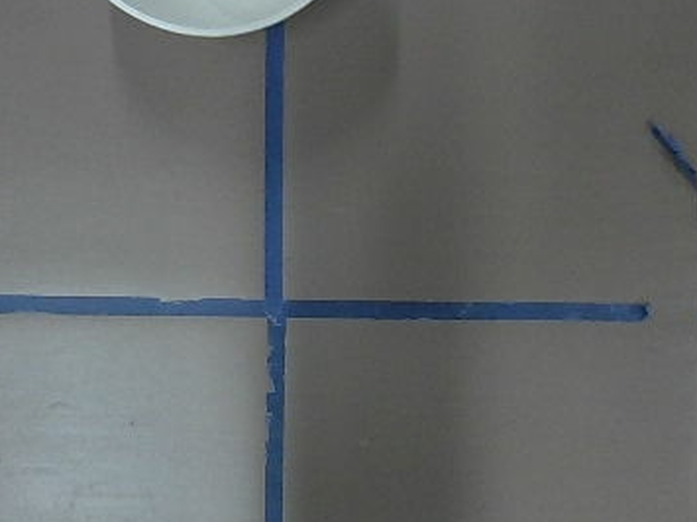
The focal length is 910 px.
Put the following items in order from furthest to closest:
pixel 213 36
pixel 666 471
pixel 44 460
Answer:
pixel 666 471 > pixel 44 460 > pixel 213 36

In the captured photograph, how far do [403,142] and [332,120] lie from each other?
1.58 inches

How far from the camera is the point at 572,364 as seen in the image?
512 millimetres

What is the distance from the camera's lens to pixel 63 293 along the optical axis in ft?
1.58

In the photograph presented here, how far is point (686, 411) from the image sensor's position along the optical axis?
0.52 m

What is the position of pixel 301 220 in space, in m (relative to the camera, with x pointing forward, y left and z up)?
(0.494, 0.026, 0.022)

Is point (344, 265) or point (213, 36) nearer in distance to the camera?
point (213, 36)

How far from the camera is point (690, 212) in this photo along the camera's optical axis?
51.6 centimetres

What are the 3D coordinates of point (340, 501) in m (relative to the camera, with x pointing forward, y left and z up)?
(0.502, 0.004, -0.134)

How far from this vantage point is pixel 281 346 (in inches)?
19.52

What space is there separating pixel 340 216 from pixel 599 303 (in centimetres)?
15.1

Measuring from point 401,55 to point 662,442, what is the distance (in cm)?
25.8

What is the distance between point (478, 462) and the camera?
509 millimetres

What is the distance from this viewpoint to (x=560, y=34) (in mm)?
506

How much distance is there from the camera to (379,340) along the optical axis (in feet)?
1.64

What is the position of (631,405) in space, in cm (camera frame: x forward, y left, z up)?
(51.6, -15.6, -8.0)

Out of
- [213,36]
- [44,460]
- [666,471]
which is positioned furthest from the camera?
[666,471]

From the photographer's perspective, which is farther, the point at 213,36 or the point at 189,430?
the point at 189,430

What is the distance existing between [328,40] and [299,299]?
5.52 inches

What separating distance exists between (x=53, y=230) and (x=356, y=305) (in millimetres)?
169

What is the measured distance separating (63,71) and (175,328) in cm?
15.0

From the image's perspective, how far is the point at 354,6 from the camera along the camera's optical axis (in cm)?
49.3
